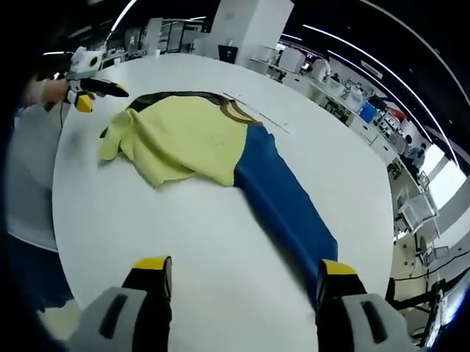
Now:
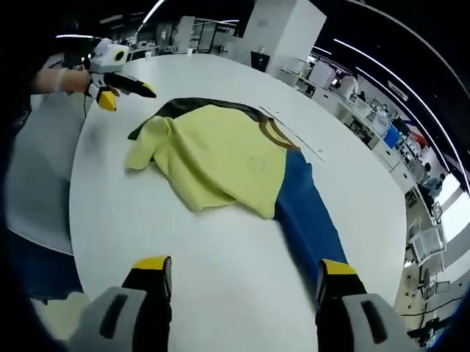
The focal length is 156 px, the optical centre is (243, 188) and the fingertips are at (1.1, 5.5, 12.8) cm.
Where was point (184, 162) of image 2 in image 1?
[147, 146]
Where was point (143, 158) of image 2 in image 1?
[112, 149]
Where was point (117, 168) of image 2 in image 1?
[92, 162]
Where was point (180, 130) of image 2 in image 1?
[143, 120]
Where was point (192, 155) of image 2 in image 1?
[154, 139]
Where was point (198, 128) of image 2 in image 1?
[160, 117]
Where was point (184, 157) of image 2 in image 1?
[147, 142]
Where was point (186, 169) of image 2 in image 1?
[148, 152]
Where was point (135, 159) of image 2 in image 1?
[105, 151]
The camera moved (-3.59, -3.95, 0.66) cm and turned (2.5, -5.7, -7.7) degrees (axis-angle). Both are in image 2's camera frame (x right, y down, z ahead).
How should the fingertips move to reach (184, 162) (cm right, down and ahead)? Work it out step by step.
Match in image 1: (147, 146)
Lens distortion: too large to triangulate
Depth ~ 22.2 cm
Right of the camera ~ -8.8 cm
Down from the camera ~ -3.9 cm
From the fingertips = (right, down, depth) - fingertips = (-8.8, -3.9, 22.2) - (1.1, 5.5, 12.8) = (-9.9, -9.4, 9.4) cm
Between the fingers? no
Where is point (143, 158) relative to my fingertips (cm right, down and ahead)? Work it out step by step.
Match in image 1: (112, 149)
Lens distortion: too large to triangulate
Depth ~ 20.5 cm
Right of the camera ~ -15.6 cm
Down from the camera ~ -4.7 cm
From the fingertips = (right, down, depth) - fingertips = (-15.6, -4.7, 20.5) - (1.1, 5.5, 12.8) = (-16.7, -10.2, 7.7) cm
Between the fingers? no
